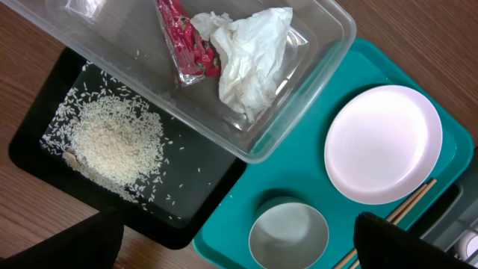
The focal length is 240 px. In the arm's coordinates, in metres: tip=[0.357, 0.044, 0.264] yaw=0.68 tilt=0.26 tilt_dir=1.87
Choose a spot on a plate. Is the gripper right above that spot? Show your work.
Plate: at (384, 139)
Going straight down, the gripper lands at: (221, 119)
Error right in the picture ~ 0.257 m
Error up in the picture ~ -0.030 m
Picture right, in the arm's axes = (cos(yaw), sin(yaw)) = (cos(0.68), sin(0.68)) = (0.778, 0.629)
Picture up, in the arm's axes = (-sin(yaw), cos(yaw)) = (-0.629, 0.778)
Move = error right * picture right + error up * picture up = 0.257 * (0.778, 0.629) + (-0.030) * (-0.629, 0.778) = (0.219, 0.138) m
Target = tip + move = (0.357, 0.044) + (0.219, 0.138) = (0.576, 0.182) m
Distance to move = sqrt(0.219**2 + 0.138**2) = 0.259 m
Lined up (within 0.02 m)? 0.259 >= 0.02, so no
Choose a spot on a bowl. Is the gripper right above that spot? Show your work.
Bowl: at (289, 231)
Going straight down, the gripper lands at: (221, 119)
Error right in the picture ~ 0.112 m
Error up in the picture ~ -0.189 m
Picture right, in the arm's axes = (cos(yaw), sin(yaw)) = (cos(0.68), sin(0.68)) = (0.778, 0.629)
Picture up, in the arm's axes = (-sin(yaw), cos(yaw)) = (-0.629, 0.778)
Move = error right * picture right + error up * picture up = 0.112 * (0.778, 0.629) + (-0.189) * (-0.629, 0.778) = (0.206, -0.077) m
Target = tip + move = (0.357, 0.044) + (0.206, -0.077) = (0.563, -0.033) m
Distance to move = sqrt(0.206**2 + (-0.077)**2) = 0.220 m
Lined up (within 0.02 m)? 0.220 >= 0.02, so no
